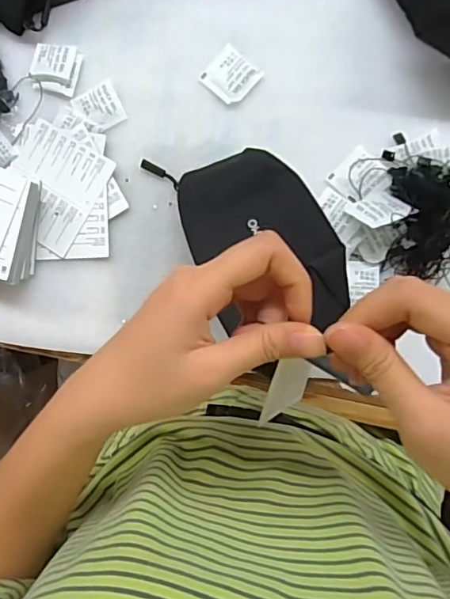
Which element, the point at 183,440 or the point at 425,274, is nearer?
the point at 183,440

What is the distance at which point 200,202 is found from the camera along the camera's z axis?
1.317ft

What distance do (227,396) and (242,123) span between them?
9.49 inches

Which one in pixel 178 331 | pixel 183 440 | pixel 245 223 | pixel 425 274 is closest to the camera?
pixel 178 331

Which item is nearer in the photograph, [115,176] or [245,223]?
[245,223]

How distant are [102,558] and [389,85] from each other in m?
0.422

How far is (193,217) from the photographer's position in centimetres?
39.8

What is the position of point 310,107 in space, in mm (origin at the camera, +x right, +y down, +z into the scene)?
(72, -169, 444)

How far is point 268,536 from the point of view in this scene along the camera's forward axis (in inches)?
10.91

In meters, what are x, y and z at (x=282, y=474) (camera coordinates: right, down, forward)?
(0.034, 0.113, 0.325)

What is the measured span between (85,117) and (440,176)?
1.017 feet

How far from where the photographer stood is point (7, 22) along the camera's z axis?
43.4cm

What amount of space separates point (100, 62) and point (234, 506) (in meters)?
0.394

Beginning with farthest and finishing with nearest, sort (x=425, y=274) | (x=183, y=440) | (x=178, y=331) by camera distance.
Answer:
(x=425, y=274) > (x=183, y=440) > (x=178, y=331)

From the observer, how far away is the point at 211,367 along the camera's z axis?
23.1cm

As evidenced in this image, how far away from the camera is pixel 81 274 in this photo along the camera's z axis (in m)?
0.443

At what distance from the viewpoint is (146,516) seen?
0.841 feet

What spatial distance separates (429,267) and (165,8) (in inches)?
12.94

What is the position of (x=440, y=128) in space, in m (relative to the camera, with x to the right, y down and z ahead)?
(0.176, -0.143, 0.437)

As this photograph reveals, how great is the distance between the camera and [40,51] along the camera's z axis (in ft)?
1.444

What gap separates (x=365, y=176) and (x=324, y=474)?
0.815 ft

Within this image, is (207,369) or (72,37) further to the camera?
(72,37)

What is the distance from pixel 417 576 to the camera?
0.870ft
